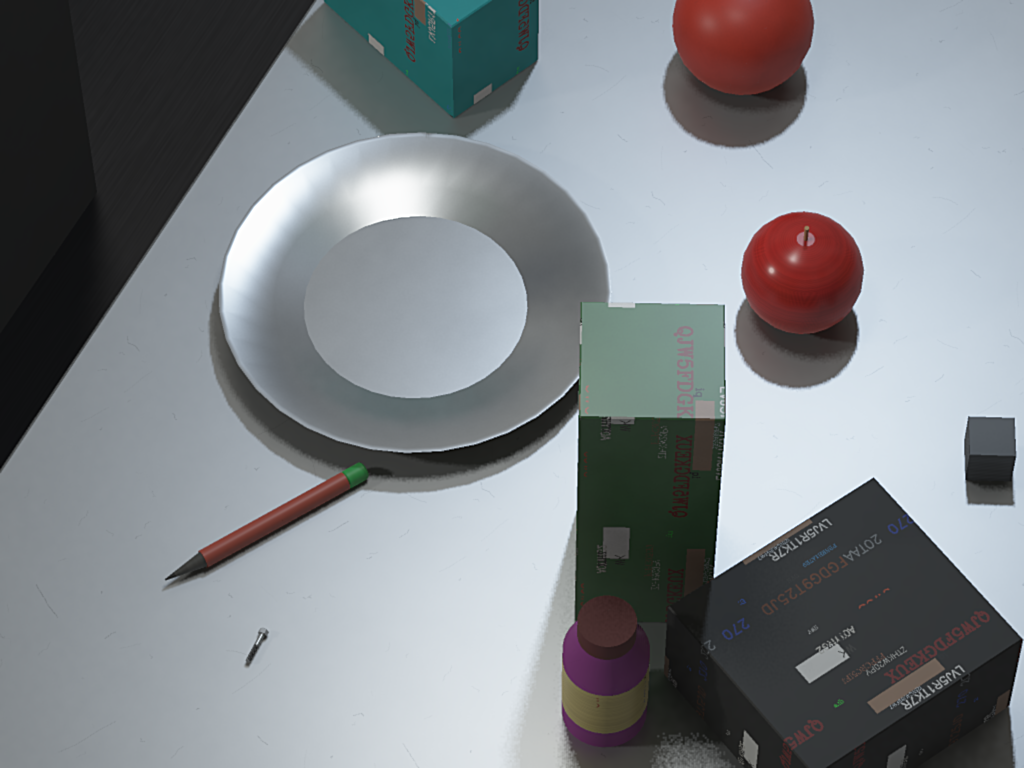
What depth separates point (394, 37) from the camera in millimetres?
2261

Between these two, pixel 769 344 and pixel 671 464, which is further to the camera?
pixel 769 344

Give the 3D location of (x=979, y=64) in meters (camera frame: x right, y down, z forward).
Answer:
(0.272, -0.186, 2.284)

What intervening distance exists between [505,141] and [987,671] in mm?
460

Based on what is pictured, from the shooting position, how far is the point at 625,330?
1941 mm

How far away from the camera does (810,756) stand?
6.393ft

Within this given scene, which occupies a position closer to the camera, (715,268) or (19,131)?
(715,268)

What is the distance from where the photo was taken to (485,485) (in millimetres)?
2121

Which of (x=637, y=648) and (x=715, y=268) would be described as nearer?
(x=637, y=648)

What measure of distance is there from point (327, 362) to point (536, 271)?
0.426 feet

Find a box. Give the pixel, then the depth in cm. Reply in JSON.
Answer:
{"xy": [649, 451], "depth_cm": 193.6}

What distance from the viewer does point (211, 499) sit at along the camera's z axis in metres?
2.12

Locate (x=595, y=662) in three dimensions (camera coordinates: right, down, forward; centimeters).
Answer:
(4.2, 14.0, 197.3)

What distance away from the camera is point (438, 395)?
214.9 cm

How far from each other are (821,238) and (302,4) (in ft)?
3.77

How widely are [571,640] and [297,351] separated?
10.80 inches

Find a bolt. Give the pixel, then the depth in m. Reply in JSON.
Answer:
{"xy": [257, 643], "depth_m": 2.062}

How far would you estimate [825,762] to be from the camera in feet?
6.39

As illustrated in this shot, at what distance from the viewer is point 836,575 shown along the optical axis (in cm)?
200.7
